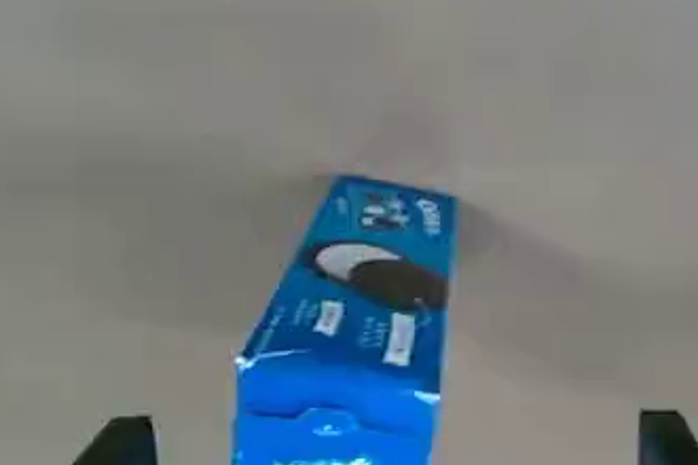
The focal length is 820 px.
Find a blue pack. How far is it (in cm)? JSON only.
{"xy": [345, 351], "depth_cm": 25.0}
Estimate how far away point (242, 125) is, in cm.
40.2
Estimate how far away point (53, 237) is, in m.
0.421
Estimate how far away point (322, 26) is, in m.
0.389
